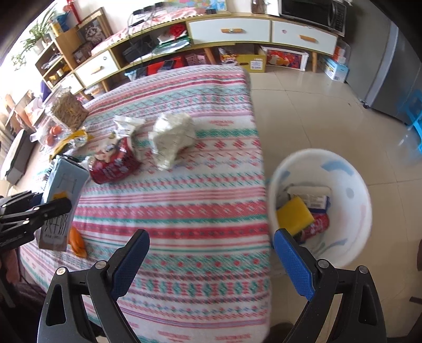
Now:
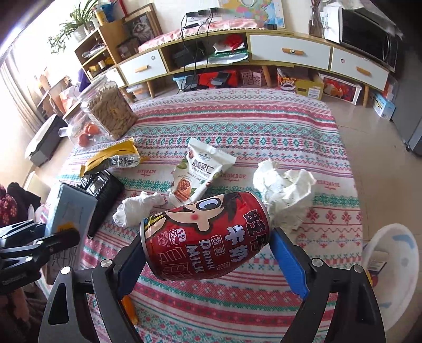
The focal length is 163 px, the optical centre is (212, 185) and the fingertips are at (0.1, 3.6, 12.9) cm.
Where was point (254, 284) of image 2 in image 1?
[153, 202]
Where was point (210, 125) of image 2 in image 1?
[135, 104]
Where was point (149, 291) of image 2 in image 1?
[92, 226]
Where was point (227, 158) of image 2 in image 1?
[138, 121]
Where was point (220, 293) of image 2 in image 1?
[133, 213]
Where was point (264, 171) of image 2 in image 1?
[158, 122]
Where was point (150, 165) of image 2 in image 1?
[95, 142]
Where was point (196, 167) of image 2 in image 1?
[120, 134]
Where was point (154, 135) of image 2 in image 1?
[99, 121]
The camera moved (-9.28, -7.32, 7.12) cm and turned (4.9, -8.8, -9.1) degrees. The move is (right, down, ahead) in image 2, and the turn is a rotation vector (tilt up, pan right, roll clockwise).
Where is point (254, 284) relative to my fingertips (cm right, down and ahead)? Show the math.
Match in image 1: (153, 202)
Lens distortion: too large to triangulate
Depth ≈ 14.2 cm
Right of the camera ≈ 4.4 cm
Down from the camera ≈ 10.2 cm
From the fingertips = (right, down, depth) - fingertips = (4.4, 10.2, 14.2) - (0.1, 3.6, 12.9) = (4.3, 6.6, 1.3) cm
If I closed now, would that point be between the fingertips? no
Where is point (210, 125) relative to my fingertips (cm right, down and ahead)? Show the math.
Match in image 1: (135, 104)
Lens distortion: too large to triangulate
Depth ≈ 27.6 cm
Right of the camera ≈ -0.3 cm
Down from the camera ≈ -10.7 cm
From the fingertips = (right, down, depth) - fingertips = (-0.3, -10.7, 27.6) - (0.1, 3.6, 12.9) = (-0.4, -14.3, 14.7) cm
If I closed now, would that point be between the fingertips? no
